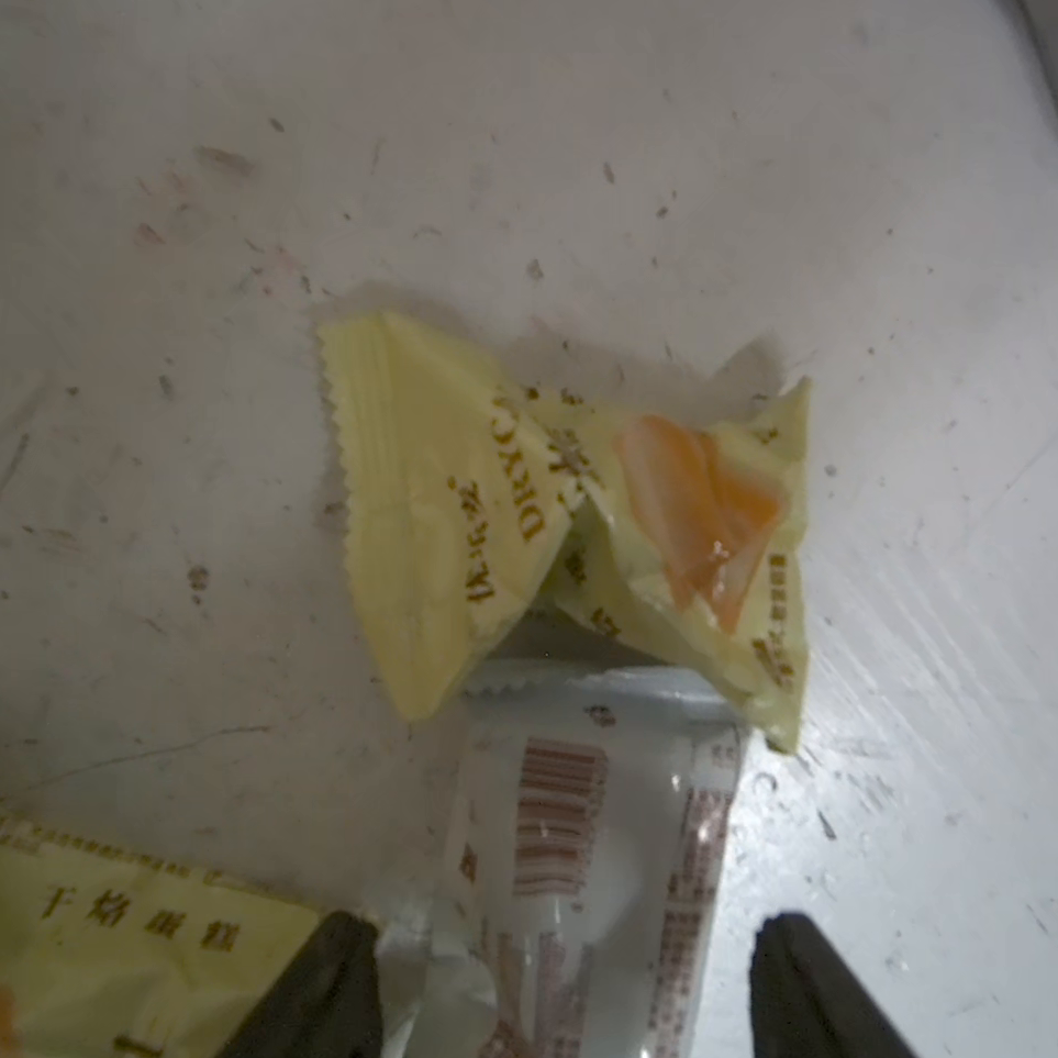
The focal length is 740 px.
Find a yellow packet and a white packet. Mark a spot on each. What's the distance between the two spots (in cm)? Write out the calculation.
Yellow packet: at (519, 492), depth ≈ 8.9 cm
White packet: at (547, 1050), depth ≈ 10.4 cm
Gap in the image plane ≈ 7.3 cm
Depth gap = 10.4 - 8.9 = 1.5 cm
Distance = sqrt(gap in the image plane^2 + depth gap^2) = sqrt(7.3^2 + 1.5^2) = 7.5 cm
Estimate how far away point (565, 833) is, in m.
0.104
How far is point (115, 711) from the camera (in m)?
0.111
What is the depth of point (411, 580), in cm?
9.7
